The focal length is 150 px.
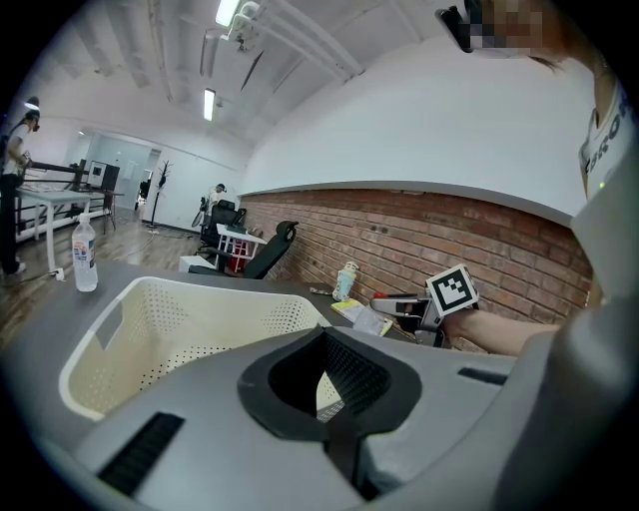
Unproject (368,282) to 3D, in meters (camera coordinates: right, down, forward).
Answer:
(0.268, 0.162, 0.816)

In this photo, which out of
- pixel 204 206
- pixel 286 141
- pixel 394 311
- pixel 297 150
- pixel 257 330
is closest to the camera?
pixel 394 311

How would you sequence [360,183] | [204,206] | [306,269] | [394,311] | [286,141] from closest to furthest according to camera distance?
[394,311] < [360,183] < [306,269] < [286,141] < [204,206]

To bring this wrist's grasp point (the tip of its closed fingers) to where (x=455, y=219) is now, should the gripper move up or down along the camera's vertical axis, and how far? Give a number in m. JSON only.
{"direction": "up", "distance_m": 0.211}

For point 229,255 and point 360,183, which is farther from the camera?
point 229,255

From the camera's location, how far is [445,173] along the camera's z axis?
1.550ft

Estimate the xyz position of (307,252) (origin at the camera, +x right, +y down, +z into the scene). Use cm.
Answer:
(-11.7, -1.7, 126.2)

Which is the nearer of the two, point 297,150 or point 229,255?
point 229,255

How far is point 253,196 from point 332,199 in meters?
2.509

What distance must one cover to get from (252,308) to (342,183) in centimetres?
89.1

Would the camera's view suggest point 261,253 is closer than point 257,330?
No

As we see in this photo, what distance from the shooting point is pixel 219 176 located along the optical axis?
3590mm

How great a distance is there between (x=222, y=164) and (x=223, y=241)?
299.9 centimetres

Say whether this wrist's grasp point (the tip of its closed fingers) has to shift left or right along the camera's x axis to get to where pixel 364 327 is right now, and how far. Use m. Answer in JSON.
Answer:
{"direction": "right", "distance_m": 0.088}

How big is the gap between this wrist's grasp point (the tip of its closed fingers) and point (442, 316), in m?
0.207

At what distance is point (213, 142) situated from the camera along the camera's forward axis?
123.77 inches

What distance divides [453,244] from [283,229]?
42.39 inches

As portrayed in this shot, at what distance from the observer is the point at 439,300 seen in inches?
7.80

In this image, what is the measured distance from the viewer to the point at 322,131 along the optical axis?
47.09 inches

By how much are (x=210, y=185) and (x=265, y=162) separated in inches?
96.24

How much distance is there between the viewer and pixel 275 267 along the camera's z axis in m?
1.638

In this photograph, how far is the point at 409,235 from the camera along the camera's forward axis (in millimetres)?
692

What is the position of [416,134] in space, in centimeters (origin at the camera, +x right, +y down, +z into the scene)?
(48.4, -60.7, 56.8)

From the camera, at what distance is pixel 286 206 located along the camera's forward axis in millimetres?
1705

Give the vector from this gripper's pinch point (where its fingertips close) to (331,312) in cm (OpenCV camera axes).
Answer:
(4.1, 20.8, 53.5)

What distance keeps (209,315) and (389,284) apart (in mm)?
751

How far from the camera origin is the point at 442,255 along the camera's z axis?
1.861ft
